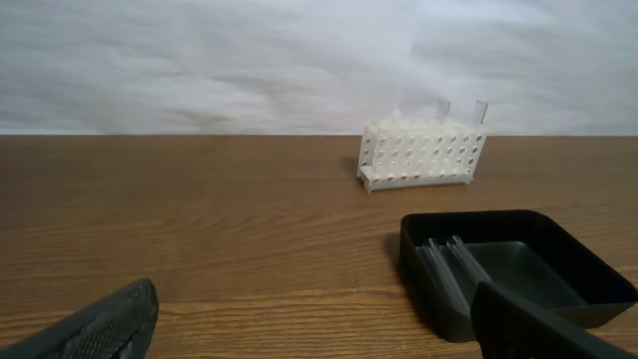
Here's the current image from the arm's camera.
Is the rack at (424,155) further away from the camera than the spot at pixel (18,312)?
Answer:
Yes.
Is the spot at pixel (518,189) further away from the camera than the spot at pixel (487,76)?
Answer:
No.
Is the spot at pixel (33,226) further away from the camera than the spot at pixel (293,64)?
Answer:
No.
